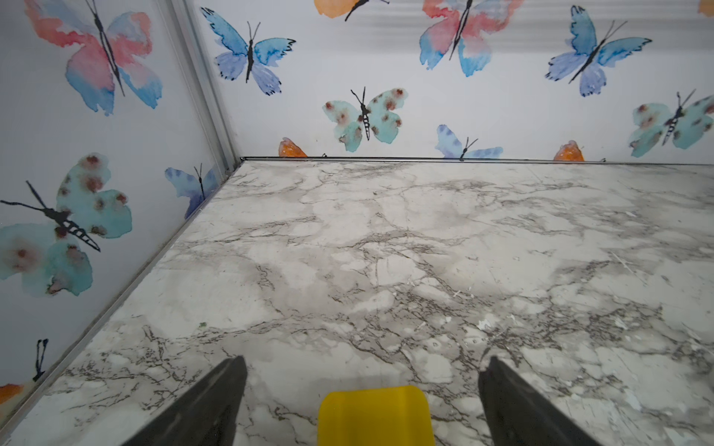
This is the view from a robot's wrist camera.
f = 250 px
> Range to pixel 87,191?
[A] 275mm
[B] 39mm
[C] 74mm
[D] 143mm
A
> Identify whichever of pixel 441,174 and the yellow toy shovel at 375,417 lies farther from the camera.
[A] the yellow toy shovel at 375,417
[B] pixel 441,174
B
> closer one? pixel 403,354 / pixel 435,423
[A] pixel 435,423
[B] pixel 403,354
A
